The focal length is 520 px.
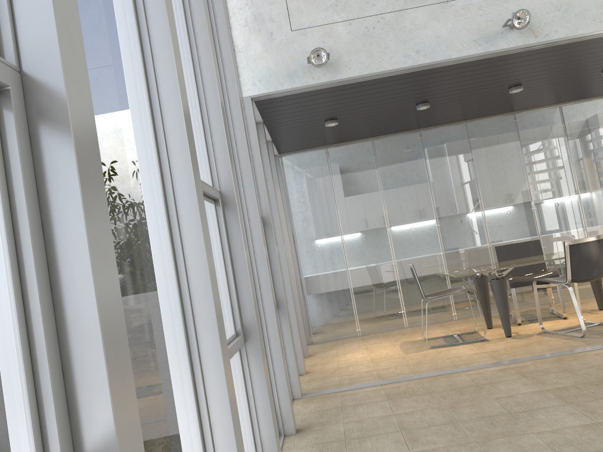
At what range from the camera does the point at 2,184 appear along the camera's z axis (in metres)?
0.90

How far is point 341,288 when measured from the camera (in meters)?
7.26

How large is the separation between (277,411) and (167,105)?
244 cm

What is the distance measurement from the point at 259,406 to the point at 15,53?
2180mm

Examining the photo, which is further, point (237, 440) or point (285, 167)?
point (285, 167)

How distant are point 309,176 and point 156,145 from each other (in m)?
5.57

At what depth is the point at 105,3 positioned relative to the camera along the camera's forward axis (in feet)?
5.25

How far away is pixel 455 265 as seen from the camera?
7208mm

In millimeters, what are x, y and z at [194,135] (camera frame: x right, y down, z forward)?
(-525, -444, 2564)

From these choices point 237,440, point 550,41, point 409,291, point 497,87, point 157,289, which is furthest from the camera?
point 409,291

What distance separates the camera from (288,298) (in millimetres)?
5468

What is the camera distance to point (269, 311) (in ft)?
12.0

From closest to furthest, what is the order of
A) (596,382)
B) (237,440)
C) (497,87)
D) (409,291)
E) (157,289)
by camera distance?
1. (157,289)
2. (237,440)
3. (596,382)
4. (497,87)
5. (409,291)

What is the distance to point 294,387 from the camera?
451 cm

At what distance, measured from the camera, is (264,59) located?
469cm

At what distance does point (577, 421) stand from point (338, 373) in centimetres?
255

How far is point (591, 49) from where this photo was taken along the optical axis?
504 centimetres

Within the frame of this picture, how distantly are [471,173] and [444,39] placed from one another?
3051 millimetres

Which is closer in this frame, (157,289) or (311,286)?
(157,289)

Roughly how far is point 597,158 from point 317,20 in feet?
15.7

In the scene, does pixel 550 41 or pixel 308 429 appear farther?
pixel 550 41

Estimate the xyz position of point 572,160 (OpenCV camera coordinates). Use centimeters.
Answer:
(377, -90, 726)

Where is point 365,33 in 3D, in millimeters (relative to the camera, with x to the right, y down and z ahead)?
(571, -1722, 4664)
